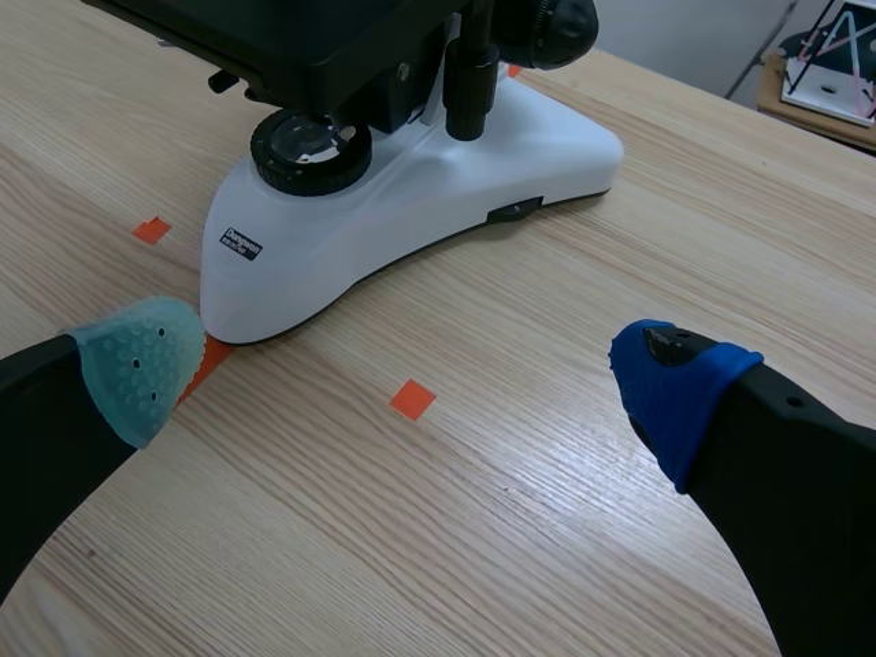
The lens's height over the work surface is 11.1 inches.
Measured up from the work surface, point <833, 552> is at 8.4 inches.
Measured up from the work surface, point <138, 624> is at 0.0 inches.
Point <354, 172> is 3.2 inches above the work surface.
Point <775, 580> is 7.9 inches above the work surface.
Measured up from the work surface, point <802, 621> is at 8.0 inches.
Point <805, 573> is 8.2 inches above the work surface.
